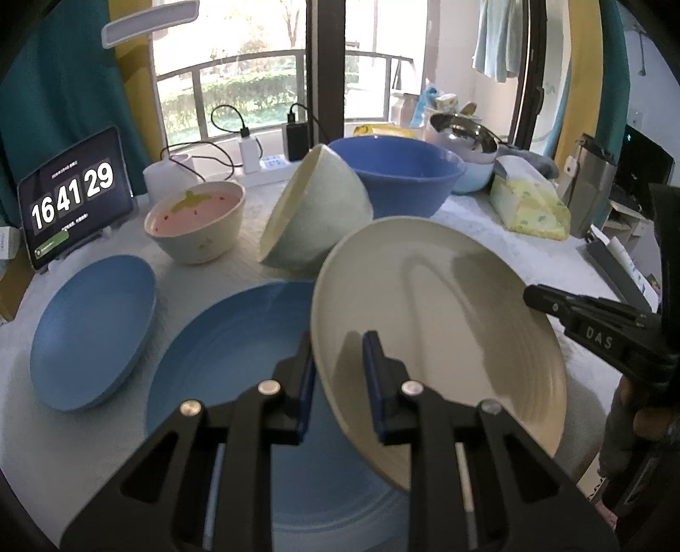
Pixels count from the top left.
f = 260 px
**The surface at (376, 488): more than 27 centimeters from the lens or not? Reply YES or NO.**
NO

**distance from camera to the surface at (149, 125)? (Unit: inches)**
About 12.0 inches.

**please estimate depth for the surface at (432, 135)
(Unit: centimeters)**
The surface at (432, 135) sits about 32.6 centimeters away.

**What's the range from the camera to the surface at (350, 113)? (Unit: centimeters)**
Depth: 194.0 centimeters.

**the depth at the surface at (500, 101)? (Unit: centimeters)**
162.2 centimeters.

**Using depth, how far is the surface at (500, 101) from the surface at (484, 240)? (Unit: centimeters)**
I'd say 239.5 centimeters.

